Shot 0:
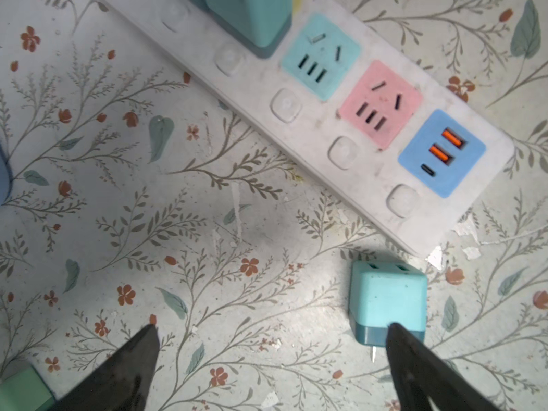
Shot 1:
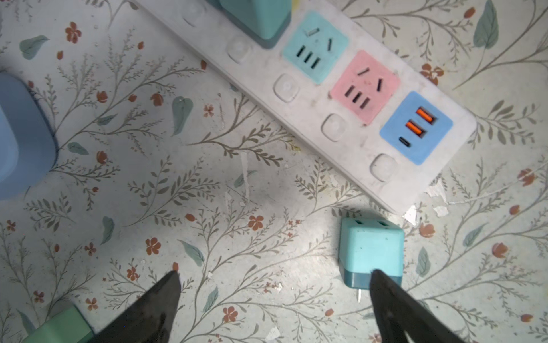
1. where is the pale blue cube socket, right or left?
right
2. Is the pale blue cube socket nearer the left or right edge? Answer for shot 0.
right
